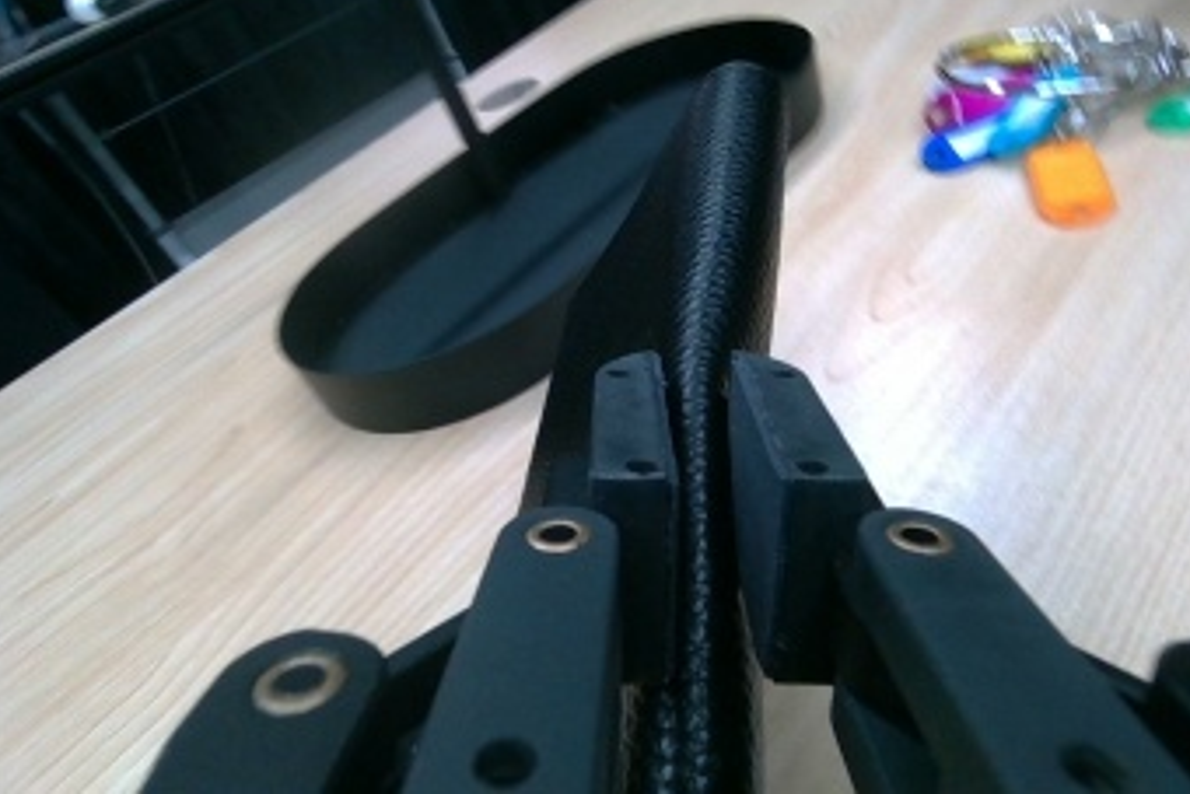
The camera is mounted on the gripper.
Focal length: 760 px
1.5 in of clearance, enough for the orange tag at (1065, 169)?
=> Yes
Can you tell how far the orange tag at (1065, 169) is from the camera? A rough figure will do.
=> 10 in
